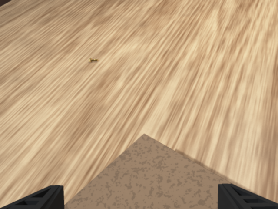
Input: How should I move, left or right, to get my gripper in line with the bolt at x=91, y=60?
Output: left
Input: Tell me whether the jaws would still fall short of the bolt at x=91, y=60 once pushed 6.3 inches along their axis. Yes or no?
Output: yes
